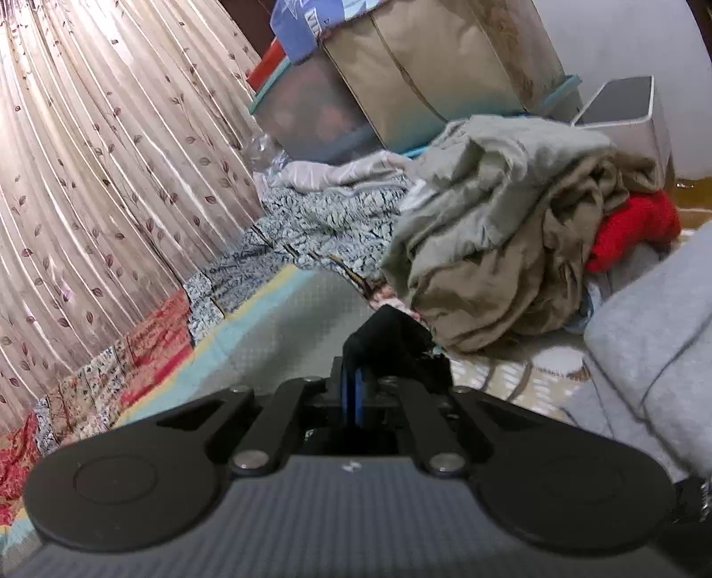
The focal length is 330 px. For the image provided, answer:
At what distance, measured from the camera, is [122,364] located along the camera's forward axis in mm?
737

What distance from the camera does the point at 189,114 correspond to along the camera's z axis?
1006 mm

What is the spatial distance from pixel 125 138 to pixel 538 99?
1.224 meters

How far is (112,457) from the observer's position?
47mm

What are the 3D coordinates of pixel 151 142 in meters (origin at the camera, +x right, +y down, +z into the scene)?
(-0.710, -0.513, 0.952)

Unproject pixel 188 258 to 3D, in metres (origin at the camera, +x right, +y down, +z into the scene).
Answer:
(-0.588, -0.101, 1.109)

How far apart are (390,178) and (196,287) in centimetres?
64.7

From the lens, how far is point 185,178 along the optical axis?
1.055m

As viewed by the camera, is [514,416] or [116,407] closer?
[514,416]

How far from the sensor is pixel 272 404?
8.0 centimetres

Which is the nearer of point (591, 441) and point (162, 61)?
point (591, 441)

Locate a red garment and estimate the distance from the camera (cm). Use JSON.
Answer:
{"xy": [632, 227], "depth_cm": 18.6}

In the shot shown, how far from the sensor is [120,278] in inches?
38.38

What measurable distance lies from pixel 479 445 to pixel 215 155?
127.1cm

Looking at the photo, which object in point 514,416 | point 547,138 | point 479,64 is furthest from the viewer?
point 479,64

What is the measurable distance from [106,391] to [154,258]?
0.529 meters

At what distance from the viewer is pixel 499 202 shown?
0.693ft

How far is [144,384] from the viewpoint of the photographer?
0.558m
